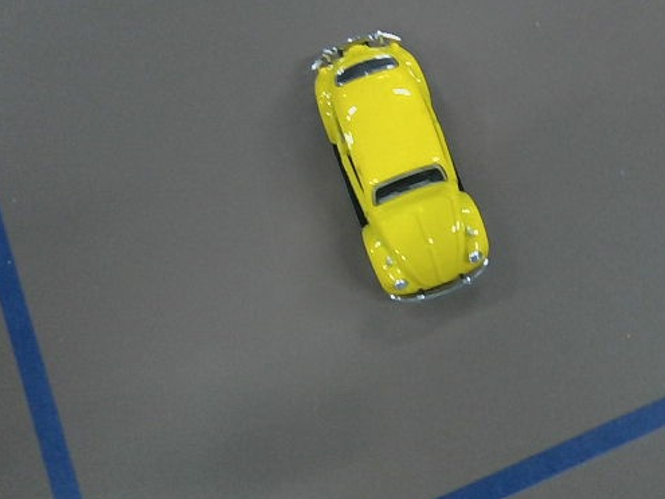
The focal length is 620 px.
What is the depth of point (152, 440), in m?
0.253
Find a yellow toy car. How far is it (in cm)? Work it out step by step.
Pixel: (425, 232)
Edges: (346, 183), (447, 149)
Span in pixels = sqrt((447 - 346)^2 + (183 - 149)^2) = 107 px
Real span: about 4.4 cm
Depth = focal length * real span / span in pixels = 620 * 4.4 / 107 = 25.5 cm
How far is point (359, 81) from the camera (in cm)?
25.7
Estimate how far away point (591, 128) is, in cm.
28.6
